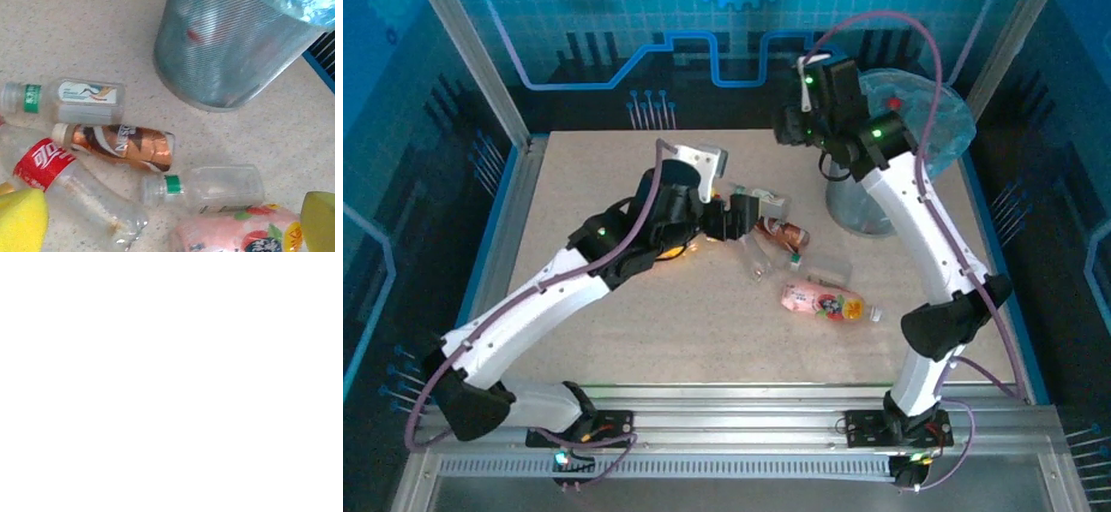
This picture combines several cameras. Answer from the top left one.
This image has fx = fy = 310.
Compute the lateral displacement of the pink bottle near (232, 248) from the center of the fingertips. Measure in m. 0.072 m to the right
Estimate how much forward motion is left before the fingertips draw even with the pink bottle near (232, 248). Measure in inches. about 7.0 in
